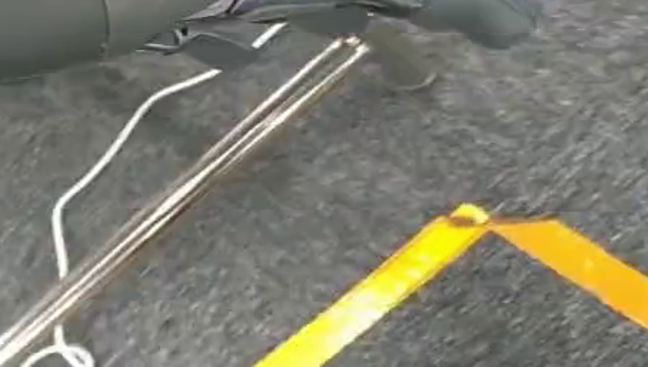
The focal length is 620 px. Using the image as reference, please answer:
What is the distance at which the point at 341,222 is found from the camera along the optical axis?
0.455m

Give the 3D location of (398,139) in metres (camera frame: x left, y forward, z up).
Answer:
(-0.055, 0.448, 0.033)

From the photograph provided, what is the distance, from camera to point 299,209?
1.527 ft

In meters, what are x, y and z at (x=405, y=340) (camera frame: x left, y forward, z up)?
(-0.057, 0.423, -0.109)

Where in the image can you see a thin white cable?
(62, 252)

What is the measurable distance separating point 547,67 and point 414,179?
0.398 feet

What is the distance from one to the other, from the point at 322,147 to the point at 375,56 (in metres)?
0.079

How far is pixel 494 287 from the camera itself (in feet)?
1.351

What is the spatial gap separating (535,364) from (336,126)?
0.712 ft

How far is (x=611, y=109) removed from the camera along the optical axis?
404mm

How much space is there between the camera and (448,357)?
41.5 centimetres

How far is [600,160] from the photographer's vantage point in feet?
1.321

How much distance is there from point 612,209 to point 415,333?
0.156 metres

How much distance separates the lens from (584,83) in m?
0.411

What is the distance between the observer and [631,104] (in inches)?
15.75
